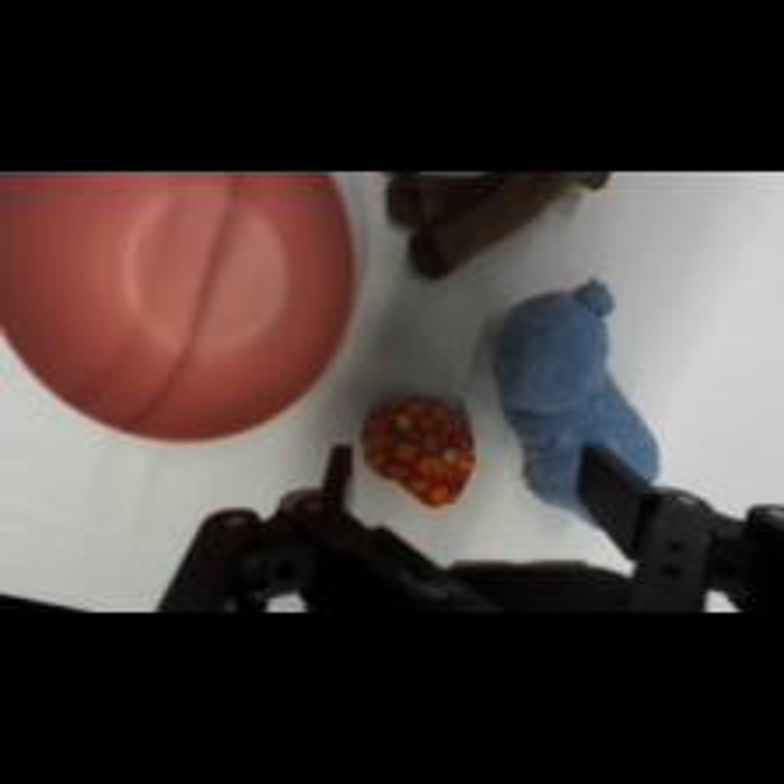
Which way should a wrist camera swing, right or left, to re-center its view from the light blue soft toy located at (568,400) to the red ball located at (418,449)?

Left.

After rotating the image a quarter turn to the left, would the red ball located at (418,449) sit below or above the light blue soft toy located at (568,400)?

Below.

